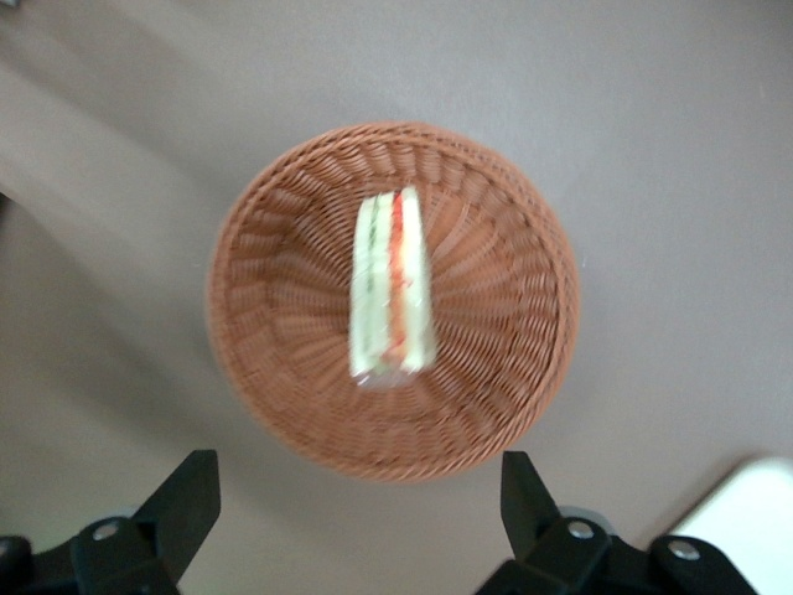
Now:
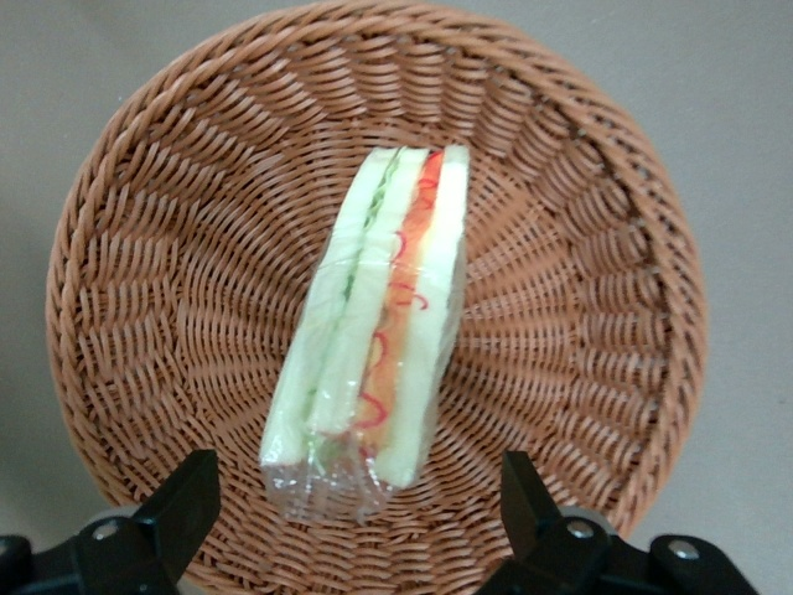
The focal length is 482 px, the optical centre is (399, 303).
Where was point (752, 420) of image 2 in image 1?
[640, 294]
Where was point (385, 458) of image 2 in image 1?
[407, 359]
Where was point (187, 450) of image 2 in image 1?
[304, 401]
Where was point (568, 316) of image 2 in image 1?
[503, 263]
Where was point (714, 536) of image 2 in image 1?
[638, 372]
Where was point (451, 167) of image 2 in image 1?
[408, 201]
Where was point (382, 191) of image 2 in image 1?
[373, 227]
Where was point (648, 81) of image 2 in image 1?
[513, 109]
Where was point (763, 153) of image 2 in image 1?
[596, 132]
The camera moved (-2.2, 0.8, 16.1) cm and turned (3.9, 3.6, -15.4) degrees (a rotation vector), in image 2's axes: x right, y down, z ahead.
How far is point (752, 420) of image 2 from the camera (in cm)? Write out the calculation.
Match in image 1: (640, 294)
Lens distortion: small
With the camera's turn undone = (640, 294) rotated by (-3.9, -3.6, 15.4) degrees = (594, 385)
Disparity in x = 594 - 752 = -158 px
Pixels from centre = 594 - 399 = 195 px
Depth = (focal length * move right - pixels from centre * move ahead) / disparity = (482 * (-2.2) - 195 * 16.1) / (-158) = (-1060.4 - 3139.5) / (-158) = -4199.9 / (-158) = 26.6 cm
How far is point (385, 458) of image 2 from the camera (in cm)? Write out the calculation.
Match in image 1: (407, 359)
Lens distortion: small
With the camera's turn undone = (407, 359) rotated by (-3.9, -3.6, 15.4) degrees = (357, 388)
Disparity in y = 388 - 458 = -70 px
Pixels from centre = 388 - 303 = 85 px
Depth = (focal length * move down - pixels from centre * move ahead) / disparity = (482 * 0.8 - 85 * 16.1) / (-70) = (385.6 - 1368.5) / (-70) = -982.9 / (-70) = 14.0 cm
